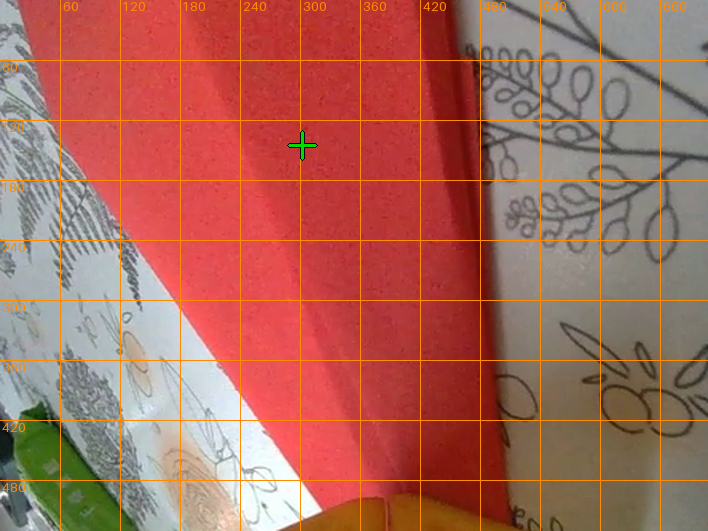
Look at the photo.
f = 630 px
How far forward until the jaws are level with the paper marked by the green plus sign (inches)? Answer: 0.2
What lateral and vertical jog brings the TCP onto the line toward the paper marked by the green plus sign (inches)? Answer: left 0.4 / up 2.2
